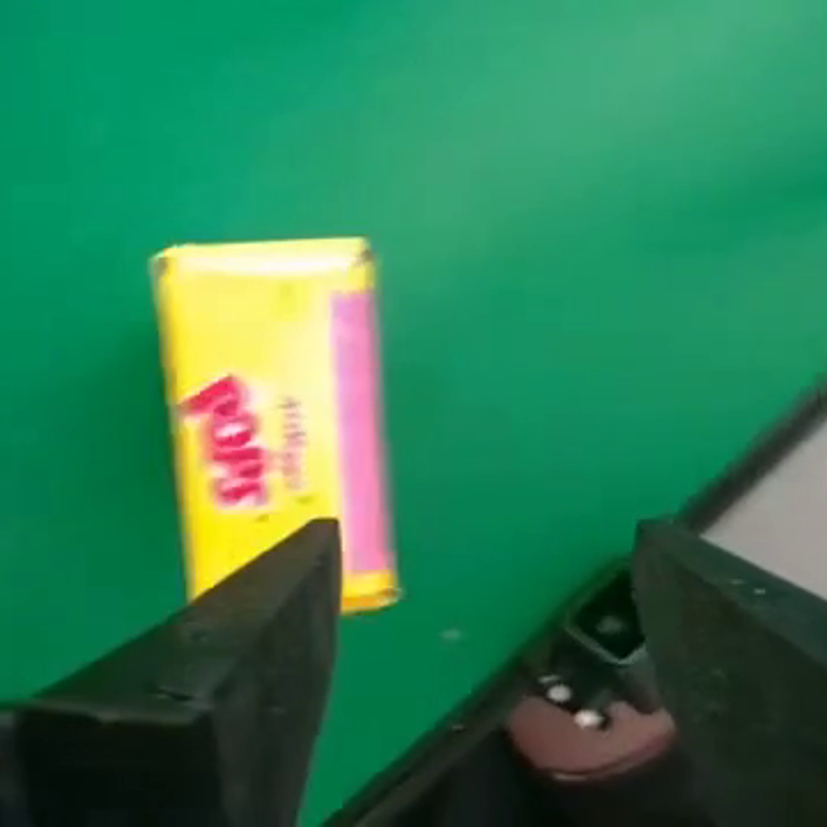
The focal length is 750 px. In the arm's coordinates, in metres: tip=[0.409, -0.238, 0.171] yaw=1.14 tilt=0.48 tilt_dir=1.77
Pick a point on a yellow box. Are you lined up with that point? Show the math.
Yellow box: at (274, 414)
Where the gripper would land: (394, 503)
Error right in the image ≈ -0.024 m
Error up in the image ≈ 0.018 m
Image right, in the arm's axes = (cos(yaw), sin(yaw)) = (cos(1.14), sin(1.14)) = (0.418, 0.909)
Image up, in the arm's axes = (-sin(yaw), cos(yaw)) = (-0.909, 0.418)
Move = error right × image right + error up × image up = -0.024 × (0.418, 0.909) + 0.018 × (-0.909, 0.418) = (-0.026, -0.014) m
Target = tip + move = (0.409, -0.238) + (-0.026, -0.014) = (0.383, -0.252) m
Distance to move = √((-0.026)² + (-0.014)²) = 0.030 m
Lined up (within 0.02 m)? 0.030 ≥ 0.02, so no
